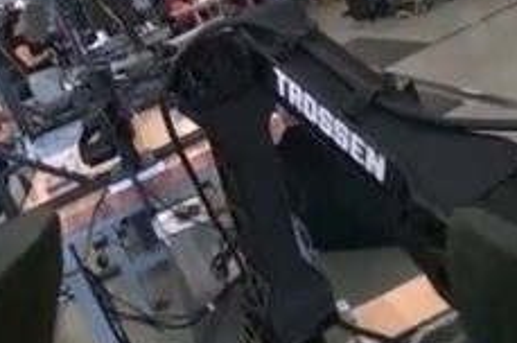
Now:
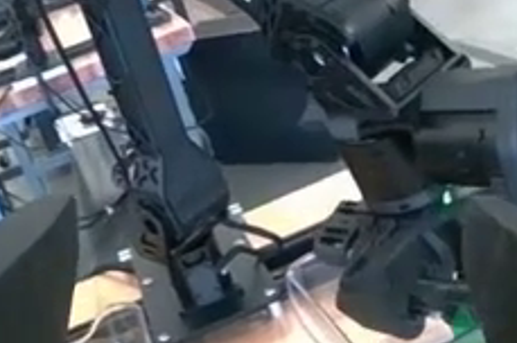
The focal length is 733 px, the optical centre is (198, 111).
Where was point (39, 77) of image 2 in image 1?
[134, 179]
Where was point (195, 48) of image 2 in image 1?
[286, 138]
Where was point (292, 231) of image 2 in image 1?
[402, 329]
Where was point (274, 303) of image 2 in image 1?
out of view
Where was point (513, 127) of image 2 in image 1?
moved
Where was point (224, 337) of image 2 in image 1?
out of view
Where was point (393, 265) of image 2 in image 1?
out of view
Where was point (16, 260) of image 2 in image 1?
on the gripper
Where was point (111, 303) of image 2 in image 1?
out of view
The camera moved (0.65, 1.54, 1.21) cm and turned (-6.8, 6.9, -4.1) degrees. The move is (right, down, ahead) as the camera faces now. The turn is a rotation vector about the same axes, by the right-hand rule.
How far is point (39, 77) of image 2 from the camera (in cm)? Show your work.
Match in image 1: (134, 179)
Lens distortion: small
Without the rotation = (134, 179) rotated by (6.8, -6.9, 4.1) degrees = (42, 84)
Parallax in y = 84 - 77 = 7 px, too small to triangulate
Estimated depth ≈ 183.3 cm
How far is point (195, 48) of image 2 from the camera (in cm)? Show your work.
Match in image 1: (286, 138)
Lens distortion: small
Without the rotation = (286, 138) rotated by (6.8, -6.9, 4.1) degrees = (198, 54)
Parallax in y = 54 - 48 = 6 px, too small to triangulate
Estimated depth ≈ 265.7 cm
